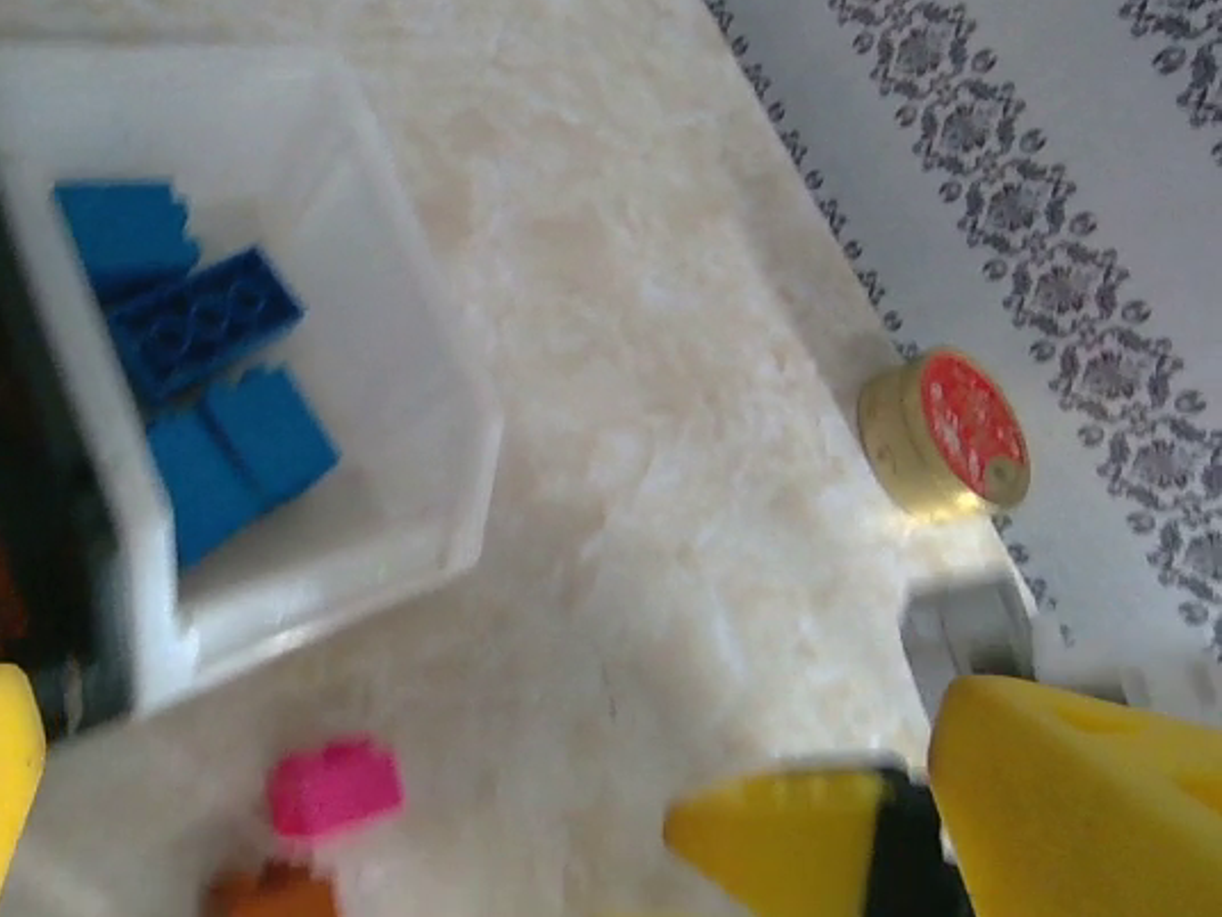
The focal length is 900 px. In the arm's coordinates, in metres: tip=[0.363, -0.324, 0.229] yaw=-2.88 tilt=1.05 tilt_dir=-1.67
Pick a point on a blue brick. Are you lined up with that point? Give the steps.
Blue brick: pixel (261, 418)
Going straight down, the gripper lands at: (87, 810)
Offset right in the picture ≈ 0.023 m
Offset up in the picture ≈ 0.115 m
Picture right, in the arm's axes = (cos(yaw), sin(yaw)) = (cos(-2.88), sin(-2.88)) = (-0.966, -0.259)
Picture up, in the arm's axes = (-sin(yaw), cos(yaw)) = (0.259, -0.966)
Move = offset right × picture right + offset up × picture up = 0.023 × (-0.966, -0.259) + 0.115 × (0.259, -0.966) = (0.008, -0.117) m
Target = tip + move = (0.363, -0.324) + (0.008, -0.117) = (0.371, -0.441) m
Distance to move = √(0.008² + (-0.117)²) = 0.117 m
Lined up (within 0.02 m)? 0.117 ≥ 0.02, so no
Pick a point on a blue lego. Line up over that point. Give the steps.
Blue lego: pixel (124, 224)
Going straight down, the gripper lands at: (87, 810)
Offset right in the picture ≈ -0.030 m (measured in the arm's xy plane; from this camera angle, the point appears right of the landing spot)
Offset up in the picture ≈ 0.172 m
Picture right, in the arm's axes = (cos(yaw), sin(yaw)) = (cos(-2.88), sin(-2.88)) = (-0.966, -0.259)
Picture up, in the arm's axes = (-sin(yaw), cos(yaw)) = (0.259, -0.966)
Move = offset right × picture right + offset up × picture up = -0.030 × (-0.966, -0.259) + 0.172 × (0.259, -0.966) = (0.074, -0.158) m
Target = tip + move = (0.363, -0.324) + (0.074, -0.158) = (0.437, -0.482) m
Distance to move = √(0.074² + (-0.158)²) = 0.174 m
Lined up before the move (within 0.02 m)? 0.174 ≥ 0.02, so no
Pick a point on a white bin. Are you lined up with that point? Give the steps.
White bin: pixel (267, 133)
Going straight down, the gripper lands at: (87, 810)
Offset right in the picture ≈ 0.007 m
Offset up in the picture ≈ 0.216 m
Picture right, in the arm's axes = (cos(yaw), sin(yaw)) = (cos(-2.88), sin(-2.88)) = (-0.966, -0.259)
Picture up, in the arm's axes = (-sin(yaw), cos(yaw)) = (0.259, -0.966)
Move = offset right × picture right + offset up × picture up = 0.007 × (-0.966, -0.259) + 0.216 × (0.259, -0.966) = (0.049, -0.210) m
Target = tip + move = (0.363, -0.324) + (0.049, -0.210) = (0.412, -0.534) m
Distance to move = √(0.049² + (-0.210)²) = 0.216 m
Lined up (within 0.02 m)? 0.216 ≥ 0.02, so no
